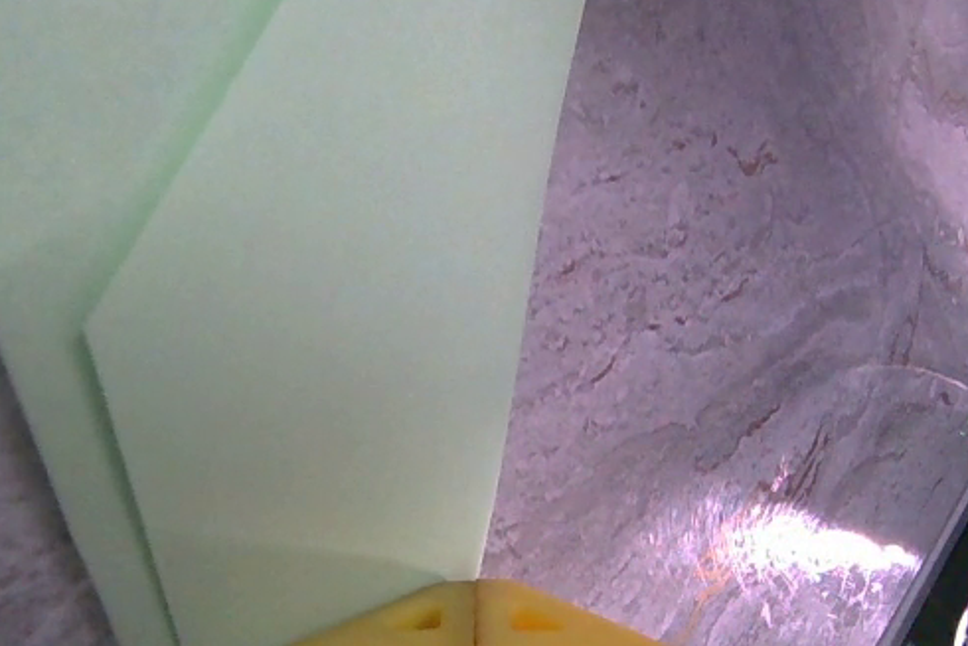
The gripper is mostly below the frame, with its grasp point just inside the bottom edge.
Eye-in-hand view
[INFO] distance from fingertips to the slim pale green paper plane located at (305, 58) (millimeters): 66
